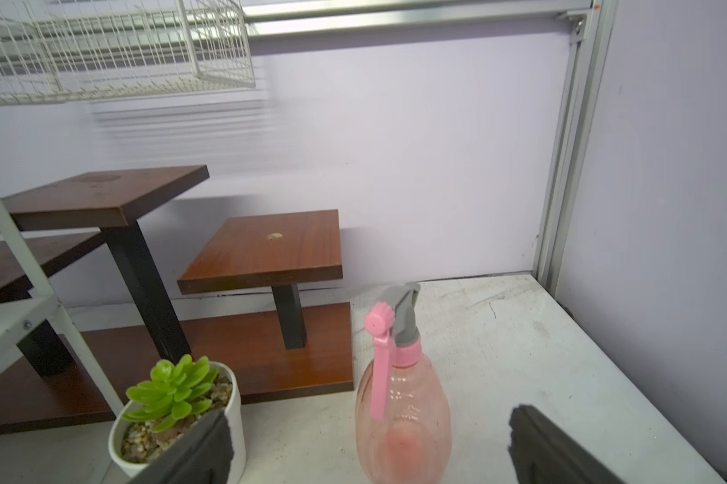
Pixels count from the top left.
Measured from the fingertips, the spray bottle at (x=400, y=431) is 6.0 inches away.
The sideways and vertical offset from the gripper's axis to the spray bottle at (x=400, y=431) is 0.9 inches right and 4.9 inches down.
